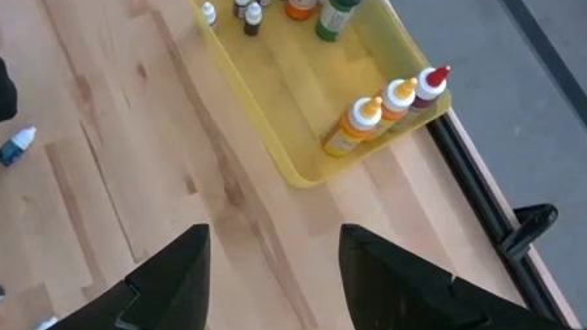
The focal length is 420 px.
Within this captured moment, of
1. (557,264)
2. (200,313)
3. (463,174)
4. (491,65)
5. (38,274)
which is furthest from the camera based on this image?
(491,65)

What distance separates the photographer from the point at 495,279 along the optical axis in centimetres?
48.3

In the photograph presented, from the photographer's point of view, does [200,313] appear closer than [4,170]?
Yes

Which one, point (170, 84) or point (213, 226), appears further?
point (170, 84)

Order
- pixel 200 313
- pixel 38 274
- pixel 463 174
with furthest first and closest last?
pixel 463 174 → pixel 38 274 → pixel 200 313

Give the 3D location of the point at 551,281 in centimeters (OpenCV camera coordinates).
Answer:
(27.1, 12.4, 48.0)

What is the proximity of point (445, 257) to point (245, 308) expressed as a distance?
223mm

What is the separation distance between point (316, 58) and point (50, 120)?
31.0 centimetres

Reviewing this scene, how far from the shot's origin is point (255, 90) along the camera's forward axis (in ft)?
1.600

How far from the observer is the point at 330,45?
52.3 cm

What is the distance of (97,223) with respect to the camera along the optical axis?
0.414m

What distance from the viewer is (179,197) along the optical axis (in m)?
0.438

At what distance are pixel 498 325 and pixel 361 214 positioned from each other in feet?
1.352

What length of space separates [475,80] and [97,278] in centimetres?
152.6

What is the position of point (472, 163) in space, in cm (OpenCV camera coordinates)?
(19.7, -0.1, 49.8)

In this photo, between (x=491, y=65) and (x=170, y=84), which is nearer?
(x=170, y=84)

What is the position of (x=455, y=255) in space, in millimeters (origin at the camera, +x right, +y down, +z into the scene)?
(174, 98, 482)

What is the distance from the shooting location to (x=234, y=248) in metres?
0.436

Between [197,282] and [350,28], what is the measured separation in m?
0.496

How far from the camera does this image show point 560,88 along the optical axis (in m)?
1.672

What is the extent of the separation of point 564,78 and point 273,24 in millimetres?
1555

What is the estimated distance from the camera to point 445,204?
19.50 inches

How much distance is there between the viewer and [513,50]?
167.8cm
